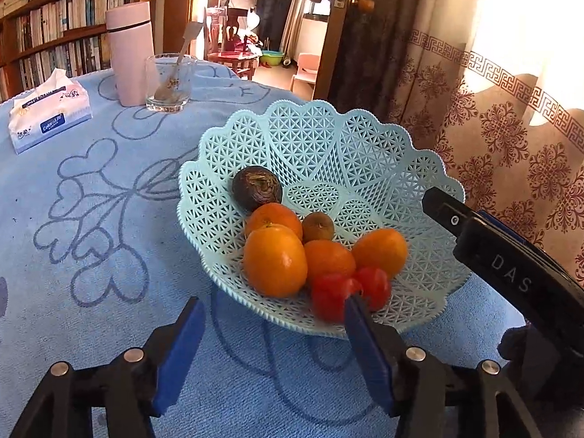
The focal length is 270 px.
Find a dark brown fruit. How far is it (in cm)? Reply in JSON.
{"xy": [256, 186], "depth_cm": 19.8}
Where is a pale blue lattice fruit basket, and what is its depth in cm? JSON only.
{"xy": [355, 168], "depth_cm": 24.8}
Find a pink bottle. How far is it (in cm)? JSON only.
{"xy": [130, 32], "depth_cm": 25.0}
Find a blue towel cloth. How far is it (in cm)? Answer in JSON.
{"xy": [83, 260], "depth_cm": 16.5}
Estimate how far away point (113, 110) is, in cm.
32.0
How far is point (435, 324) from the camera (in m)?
0.161
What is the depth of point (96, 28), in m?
0.760
